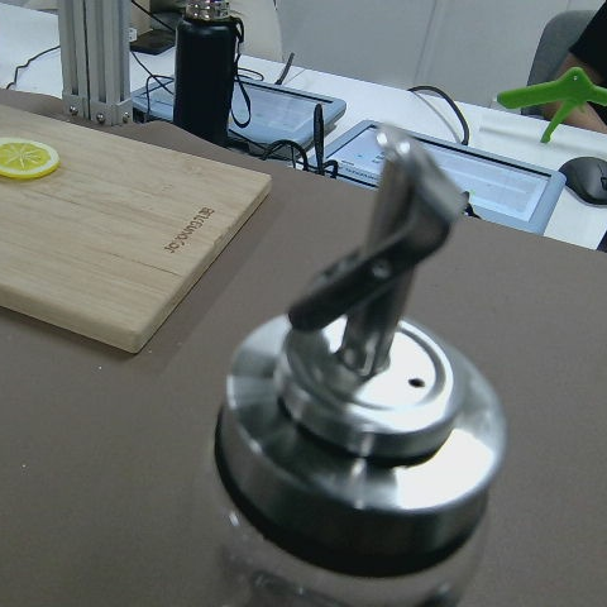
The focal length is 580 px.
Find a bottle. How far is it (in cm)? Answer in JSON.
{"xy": [205, 30], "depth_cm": 65.6}
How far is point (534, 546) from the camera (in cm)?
26.8
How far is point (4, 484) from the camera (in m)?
0.268
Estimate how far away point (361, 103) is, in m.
1.051
